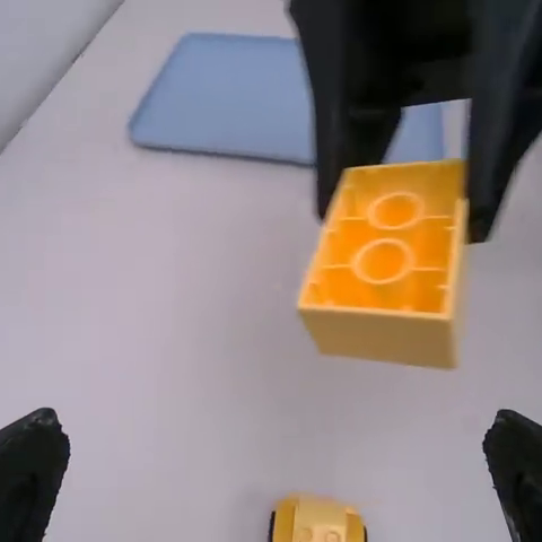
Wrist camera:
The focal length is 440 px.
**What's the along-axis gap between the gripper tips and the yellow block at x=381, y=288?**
roughly 1.2 cm

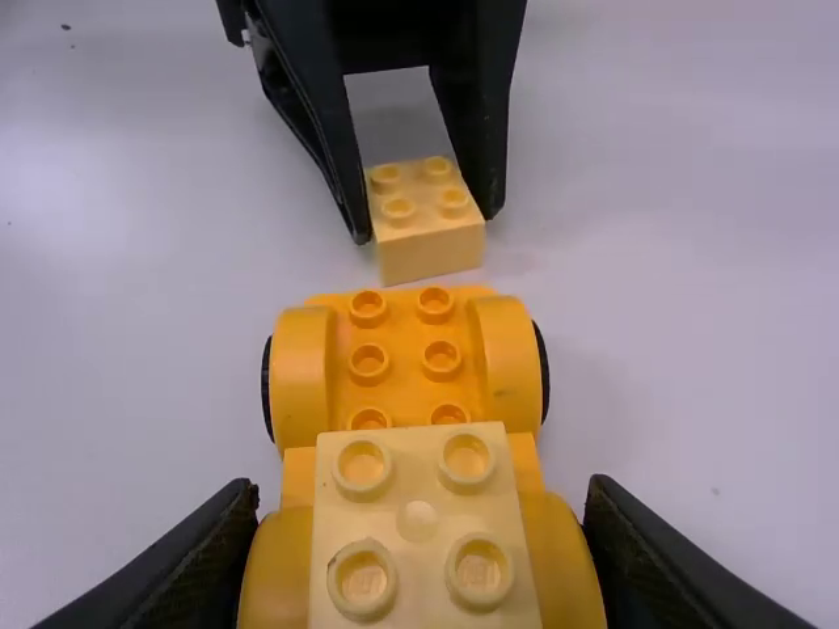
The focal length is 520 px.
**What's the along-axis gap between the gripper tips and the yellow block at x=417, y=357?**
roughly 3.2 cm

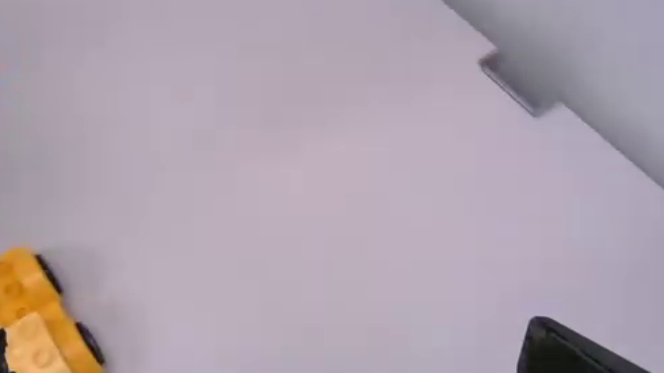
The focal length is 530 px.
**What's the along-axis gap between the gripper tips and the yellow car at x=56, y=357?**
roughly 12.0 cm

